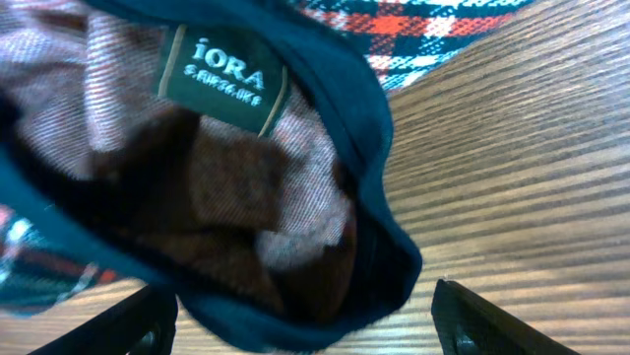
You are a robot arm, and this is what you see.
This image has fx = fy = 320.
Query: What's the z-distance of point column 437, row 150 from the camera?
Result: about 10.6 cm
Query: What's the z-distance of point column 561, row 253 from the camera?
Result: about 10.8 cm
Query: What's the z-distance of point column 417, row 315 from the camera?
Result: about 14.2 cm
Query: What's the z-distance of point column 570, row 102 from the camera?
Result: about 8.7 cm
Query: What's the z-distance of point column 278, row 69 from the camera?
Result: about 9.4 cm
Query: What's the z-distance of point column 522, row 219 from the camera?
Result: about 10.7 cm
